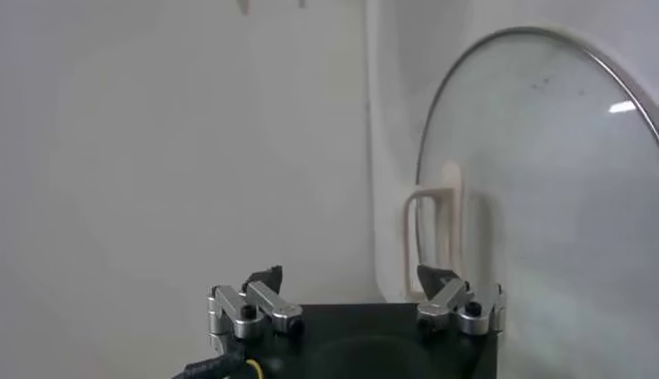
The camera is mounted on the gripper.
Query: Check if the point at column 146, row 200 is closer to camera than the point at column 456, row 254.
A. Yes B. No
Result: B
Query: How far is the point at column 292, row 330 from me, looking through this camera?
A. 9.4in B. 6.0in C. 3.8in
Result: B
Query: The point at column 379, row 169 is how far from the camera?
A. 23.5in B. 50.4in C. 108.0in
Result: A
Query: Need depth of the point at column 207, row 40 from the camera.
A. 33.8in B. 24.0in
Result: B
